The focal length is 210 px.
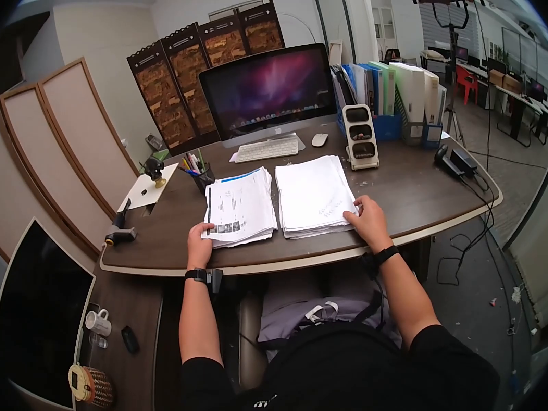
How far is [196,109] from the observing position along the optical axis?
240.4 cm

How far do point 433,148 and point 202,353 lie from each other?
41.65 inches

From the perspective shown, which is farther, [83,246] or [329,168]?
[83,246]

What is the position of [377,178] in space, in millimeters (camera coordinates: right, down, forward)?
(360, -91, 667)

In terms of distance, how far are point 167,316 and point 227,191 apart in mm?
514

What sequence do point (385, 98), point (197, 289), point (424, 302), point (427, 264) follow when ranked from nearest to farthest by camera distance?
point (424, 302), point (197, 289), point (385, 98), point (427, 264)

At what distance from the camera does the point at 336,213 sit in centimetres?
57.6

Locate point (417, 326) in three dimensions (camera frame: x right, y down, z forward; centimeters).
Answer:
(28.6, 24.6, 29.9)

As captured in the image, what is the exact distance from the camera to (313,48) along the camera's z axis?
0.629 meters

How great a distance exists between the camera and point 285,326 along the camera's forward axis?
53.3cm

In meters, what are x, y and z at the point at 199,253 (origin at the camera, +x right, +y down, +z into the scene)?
(-0.196, 0.129, 0.529)

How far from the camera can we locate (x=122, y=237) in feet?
2.347

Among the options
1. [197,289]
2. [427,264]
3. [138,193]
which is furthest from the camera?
[138,193]

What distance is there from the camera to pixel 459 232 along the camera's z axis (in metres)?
0.989

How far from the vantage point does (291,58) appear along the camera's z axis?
0.664 metres

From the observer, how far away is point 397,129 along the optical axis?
2.490ft

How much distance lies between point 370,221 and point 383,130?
0.537 meters

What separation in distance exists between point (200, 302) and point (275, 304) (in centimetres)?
27.3

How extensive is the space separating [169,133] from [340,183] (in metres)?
2.649

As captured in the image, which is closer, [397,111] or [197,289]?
[197,289]

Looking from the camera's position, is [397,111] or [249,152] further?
[249,152]

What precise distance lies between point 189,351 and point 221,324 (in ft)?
2.366

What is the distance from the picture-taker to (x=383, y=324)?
43.7cm
